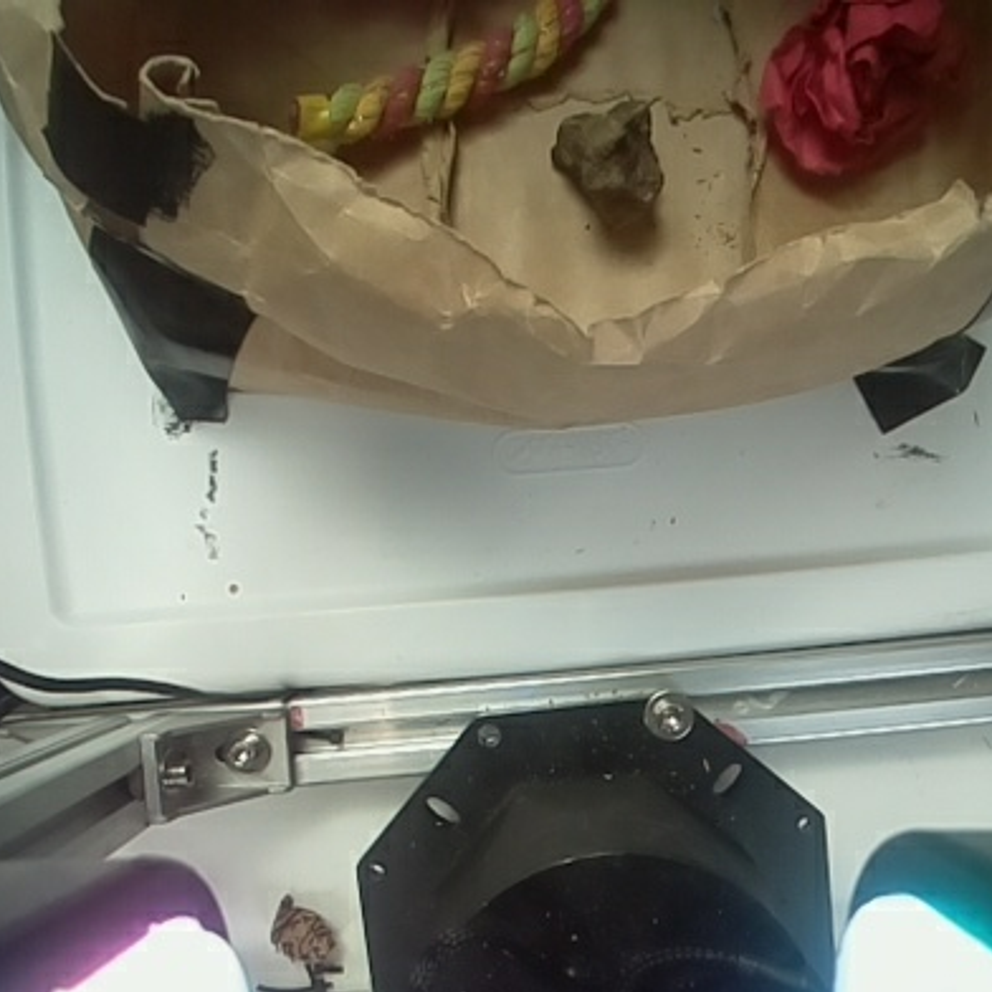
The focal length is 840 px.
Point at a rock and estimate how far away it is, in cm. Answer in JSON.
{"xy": [613, 153], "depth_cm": 25.2}
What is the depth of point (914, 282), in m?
0.16
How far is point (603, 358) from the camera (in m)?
0.15
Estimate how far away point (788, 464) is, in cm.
28.7
